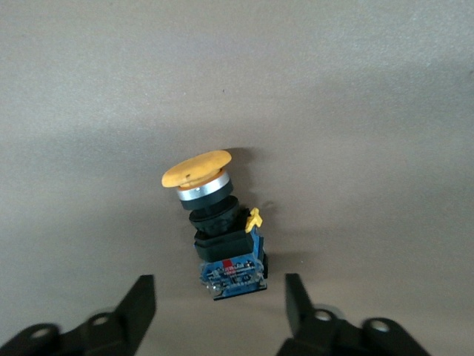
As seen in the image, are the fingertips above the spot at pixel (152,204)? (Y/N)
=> N
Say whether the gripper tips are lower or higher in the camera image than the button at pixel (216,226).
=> lower
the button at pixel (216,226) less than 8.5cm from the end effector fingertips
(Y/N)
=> Y
